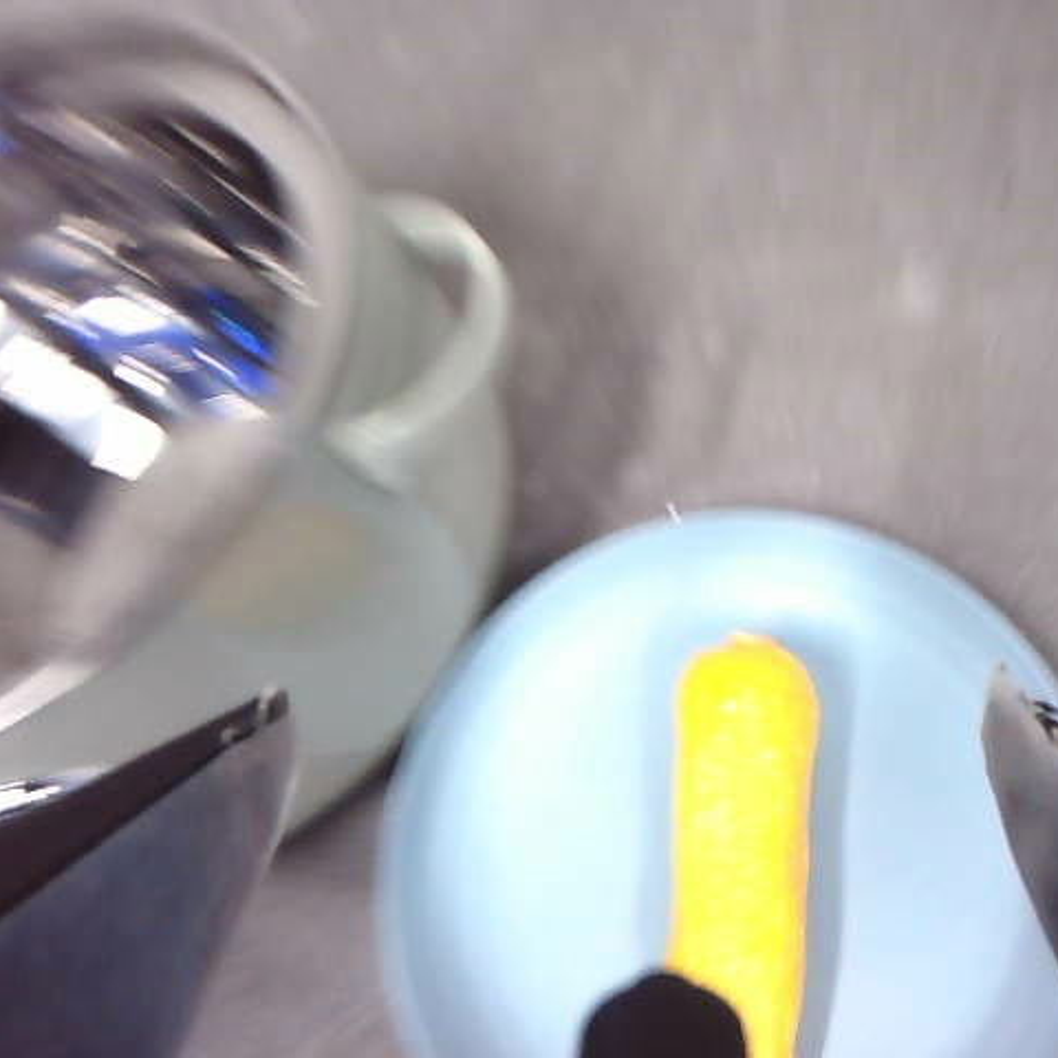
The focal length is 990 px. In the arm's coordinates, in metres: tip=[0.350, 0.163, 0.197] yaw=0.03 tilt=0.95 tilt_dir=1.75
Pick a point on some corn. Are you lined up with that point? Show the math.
Corn: at (746, 818)
Where the gripper would land if it went straight down: (752, 921)
Error right in the picture ≈ 0.001 m
Error up in the picture ≈ 0.024 m
Picture right, in the arm's axes = (cos(yaw), sin(yaw)) = (cos(0.03), sin(0.03)) = (1.000, 0.030)
Picture up, in the arm's axes = (-sin(yaw), cos(yaw)) = (-0.030, 1.000)
Move = error right × picture right + error up × picture up = 0.001 × (1.000, 0.030) + 0.024 × (-0.030, 1.000) = (0.000, 0.024) m
New position = tip + move = (0.350, 0.163) + (0.000, 0.024) = (0.350, 0.187) m
Length of the move = √(0.000² + 0.024²) = 0.024 m
Lined up (within 0.02 m)? 0.024 ≥ 0.02, so no
